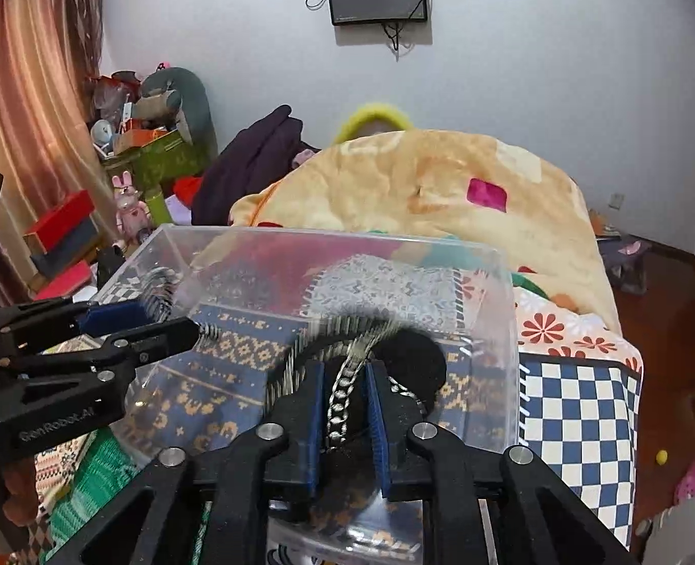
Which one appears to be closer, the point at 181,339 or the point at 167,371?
the point at 181,339

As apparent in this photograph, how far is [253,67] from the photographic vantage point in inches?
49.15

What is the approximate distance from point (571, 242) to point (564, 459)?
50.2 cm

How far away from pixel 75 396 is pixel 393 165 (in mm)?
677

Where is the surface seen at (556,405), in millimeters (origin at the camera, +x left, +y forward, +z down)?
(-136, 159, 77)

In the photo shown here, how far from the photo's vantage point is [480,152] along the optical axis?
0.606 metres

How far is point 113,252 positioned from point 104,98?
141.7 centimetres

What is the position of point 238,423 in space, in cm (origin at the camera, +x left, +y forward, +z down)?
(6.9, 17.9, 9.0)

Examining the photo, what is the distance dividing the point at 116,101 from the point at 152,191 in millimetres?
1088

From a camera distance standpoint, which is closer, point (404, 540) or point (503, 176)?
point (404, 540)

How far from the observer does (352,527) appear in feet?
0.410

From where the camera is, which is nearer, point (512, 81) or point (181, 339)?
point (181, 339)

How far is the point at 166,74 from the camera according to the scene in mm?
1233

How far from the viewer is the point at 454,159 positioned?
61.4 centimetres

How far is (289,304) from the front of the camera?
236mm

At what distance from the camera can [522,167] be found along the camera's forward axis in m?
0.590

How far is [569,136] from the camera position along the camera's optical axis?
1.072 meters
